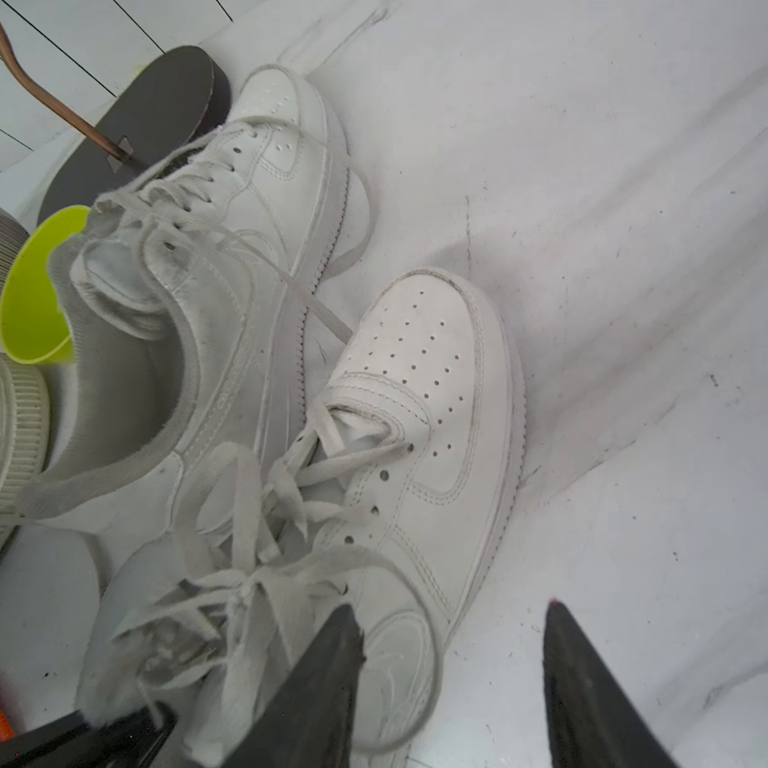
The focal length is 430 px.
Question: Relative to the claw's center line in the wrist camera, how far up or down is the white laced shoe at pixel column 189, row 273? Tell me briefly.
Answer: Jog 43 mm up.

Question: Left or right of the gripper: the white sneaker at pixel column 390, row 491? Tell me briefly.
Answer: Left.

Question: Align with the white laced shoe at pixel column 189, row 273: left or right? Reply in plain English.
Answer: Left for the white laced shoe at pixel column 189, row 273.

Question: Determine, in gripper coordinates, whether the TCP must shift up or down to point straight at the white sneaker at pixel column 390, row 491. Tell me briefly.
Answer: Go down.

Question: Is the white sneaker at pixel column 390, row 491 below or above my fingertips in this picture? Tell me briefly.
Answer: The white sneaker at pixel column 390, row 491 appears above the fingertips in the picture.

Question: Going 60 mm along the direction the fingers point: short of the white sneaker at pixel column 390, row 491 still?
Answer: Yes.

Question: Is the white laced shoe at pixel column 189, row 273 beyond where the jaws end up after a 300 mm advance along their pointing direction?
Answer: No.

